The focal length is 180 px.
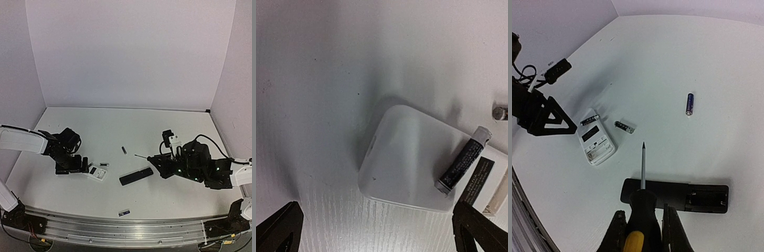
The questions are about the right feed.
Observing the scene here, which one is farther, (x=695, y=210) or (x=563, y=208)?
(x=563, y=208)

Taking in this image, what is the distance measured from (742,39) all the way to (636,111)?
0.325m

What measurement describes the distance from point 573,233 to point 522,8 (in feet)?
2.230

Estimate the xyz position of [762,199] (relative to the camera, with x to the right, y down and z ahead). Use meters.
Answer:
(0.163, 0.097, 0.185)

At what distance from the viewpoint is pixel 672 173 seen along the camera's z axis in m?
0.255

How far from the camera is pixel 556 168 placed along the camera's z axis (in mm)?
342

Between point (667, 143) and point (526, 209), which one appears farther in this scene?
point (526, 209)

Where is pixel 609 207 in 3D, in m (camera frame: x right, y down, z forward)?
(-0.045, 0.125, 0.259)

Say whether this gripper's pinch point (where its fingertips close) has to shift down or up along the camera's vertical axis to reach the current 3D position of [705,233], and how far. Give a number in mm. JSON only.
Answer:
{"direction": "down", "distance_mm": 85}

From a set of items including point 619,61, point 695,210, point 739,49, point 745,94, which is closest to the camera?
point 695,210

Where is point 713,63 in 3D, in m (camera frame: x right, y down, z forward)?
(0.162, -0.134, 0.349)

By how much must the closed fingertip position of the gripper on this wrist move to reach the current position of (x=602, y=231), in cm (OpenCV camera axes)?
(-5.6, 10.8, 14.6)

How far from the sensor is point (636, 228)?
0.260ft

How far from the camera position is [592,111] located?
15.01 inches

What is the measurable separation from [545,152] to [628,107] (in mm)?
219

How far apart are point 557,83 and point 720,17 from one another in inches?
22.75

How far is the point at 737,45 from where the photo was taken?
35.9 cm

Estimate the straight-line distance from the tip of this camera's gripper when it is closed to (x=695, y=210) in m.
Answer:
0.145

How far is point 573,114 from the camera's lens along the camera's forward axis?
0.418 m

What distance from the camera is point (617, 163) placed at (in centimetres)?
29.8

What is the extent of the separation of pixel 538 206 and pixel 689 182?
293 mm

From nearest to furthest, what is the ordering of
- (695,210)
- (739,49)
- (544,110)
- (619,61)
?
(695,210), (544,110), (739,49), (619,61)

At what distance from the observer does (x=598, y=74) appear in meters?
0.478

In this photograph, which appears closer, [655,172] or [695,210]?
[695,210]

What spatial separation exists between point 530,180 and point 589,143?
7.34 inches

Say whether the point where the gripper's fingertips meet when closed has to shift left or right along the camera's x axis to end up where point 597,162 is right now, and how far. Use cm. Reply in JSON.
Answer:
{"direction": "left", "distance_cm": 7.1}

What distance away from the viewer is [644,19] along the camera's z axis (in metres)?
0.607
